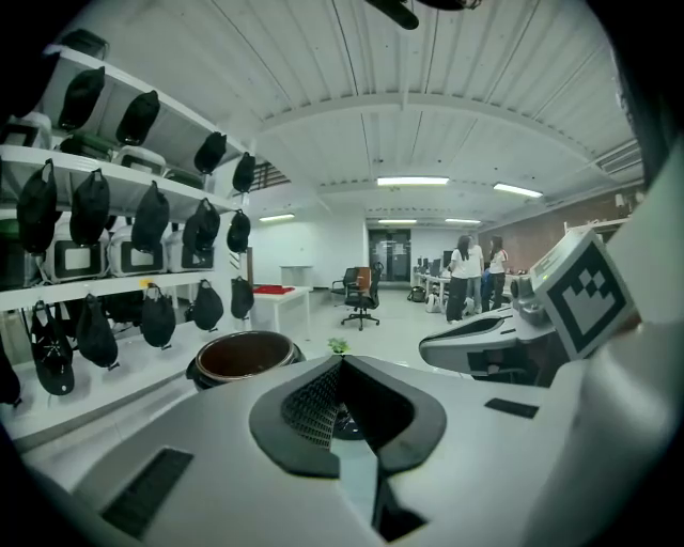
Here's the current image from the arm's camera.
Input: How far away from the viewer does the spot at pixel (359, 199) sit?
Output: 162.1 inches
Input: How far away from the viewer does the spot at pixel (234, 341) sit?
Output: 14.9 inches
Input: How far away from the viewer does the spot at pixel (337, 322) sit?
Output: 116.0 inches
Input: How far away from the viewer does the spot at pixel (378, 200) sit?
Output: 163.2 inches
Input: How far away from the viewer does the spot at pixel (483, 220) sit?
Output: 155.5 inches
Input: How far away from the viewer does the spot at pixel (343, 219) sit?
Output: 177.3 inches
